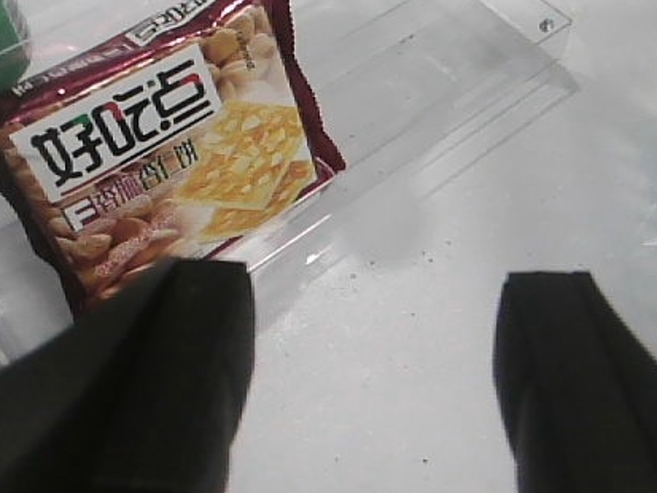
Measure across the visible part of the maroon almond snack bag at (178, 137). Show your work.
Physical size ≈ 13.5 cm
Endpoints: (20, 215), (301, 77)
Size in pixels = √((301 − 20)² + (215 − 77)²) = 313 px
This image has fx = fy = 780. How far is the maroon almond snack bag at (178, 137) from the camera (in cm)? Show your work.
Distance from the camera = focal length × physical size / size in pixels = 780 × 13.5 / 313 = 33.6 cm
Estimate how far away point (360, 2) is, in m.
0.523
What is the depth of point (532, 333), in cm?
9.7
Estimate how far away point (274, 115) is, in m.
0.363
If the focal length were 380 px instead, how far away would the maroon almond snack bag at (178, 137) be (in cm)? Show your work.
Distance from the camera = focal length × physical size / size in pixels = 380 × 13.5 / 313 = 16.4 cm
